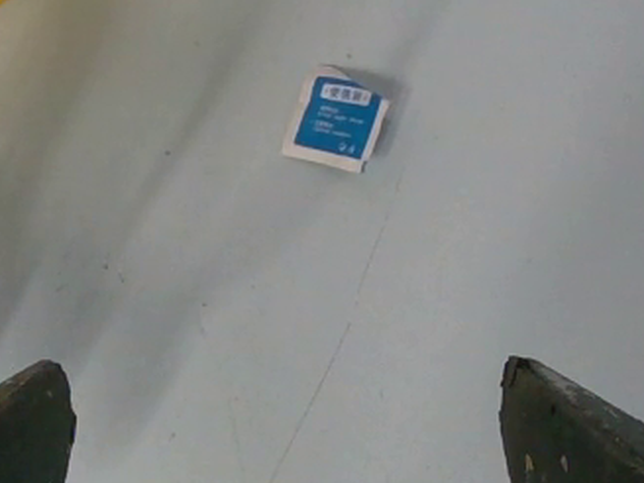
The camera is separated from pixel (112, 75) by 45.4 cm.
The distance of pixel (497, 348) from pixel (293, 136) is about 13.9 cm.
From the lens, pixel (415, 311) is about 37.7 cm away.
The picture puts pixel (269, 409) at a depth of 38.8 cm.
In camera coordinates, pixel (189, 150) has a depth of 43.0 cm.
